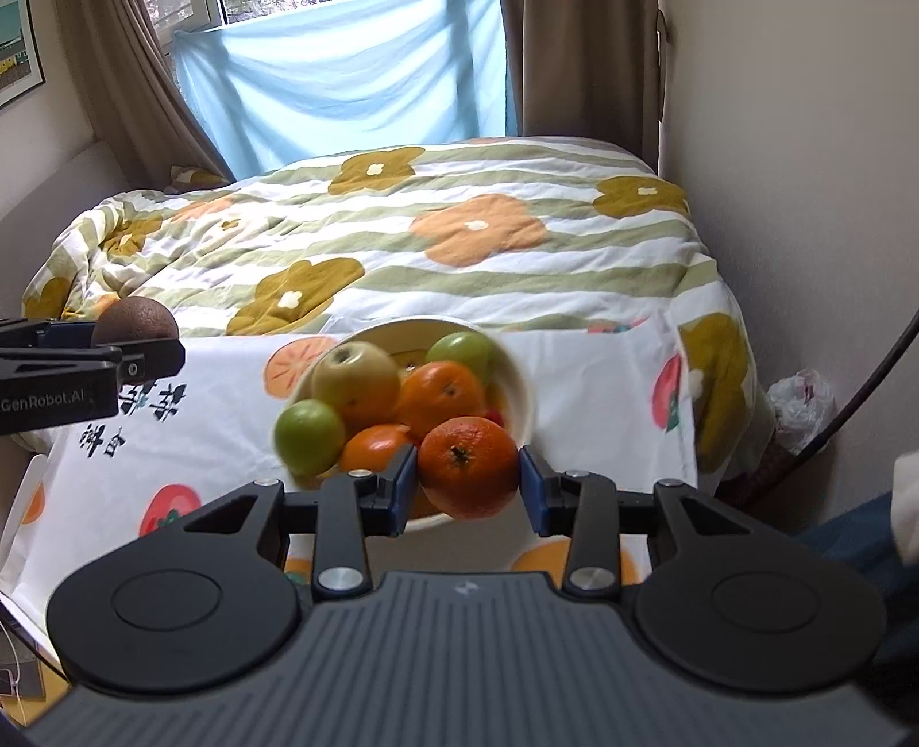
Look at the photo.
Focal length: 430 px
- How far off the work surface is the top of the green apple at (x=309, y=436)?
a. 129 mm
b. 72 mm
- b.
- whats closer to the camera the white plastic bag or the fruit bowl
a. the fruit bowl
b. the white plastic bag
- a.
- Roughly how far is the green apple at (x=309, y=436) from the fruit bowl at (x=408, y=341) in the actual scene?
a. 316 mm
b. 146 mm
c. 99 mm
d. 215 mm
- b.
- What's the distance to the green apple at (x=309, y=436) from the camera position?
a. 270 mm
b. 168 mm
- a.
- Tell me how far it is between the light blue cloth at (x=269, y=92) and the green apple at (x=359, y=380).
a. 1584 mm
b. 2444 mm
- a.
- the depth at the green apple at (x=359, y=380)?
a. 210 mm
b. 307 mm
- b.
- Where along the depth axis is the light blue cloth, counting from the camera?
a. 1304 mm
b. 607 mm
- a.
